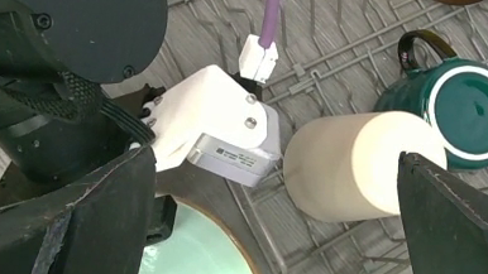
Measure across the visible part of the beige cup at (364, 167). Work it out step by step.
Real span ≈ 6.2 cm
Opposite edges: (360, 114), (369, 217)
Span in pixels = √((369 − 360)² + (217 − 114)²) = 103 px
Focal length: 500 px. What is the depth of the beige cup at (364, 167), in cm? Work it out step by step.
Depth = focal length × real span ÷ span in pixels = 500 × 6.2 ÷ 103 = 30.1 cm
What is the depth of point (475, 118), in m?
0.36
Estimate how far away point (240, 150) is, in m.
0.24
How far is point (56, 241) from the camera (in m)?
0.09
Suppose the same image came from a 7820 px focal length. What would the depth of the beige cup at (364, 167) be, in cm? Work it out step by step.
Depth = focal length × real span ÷ span in pixels = 7820 × 6.2 ÷ 103 = 470.7 cm
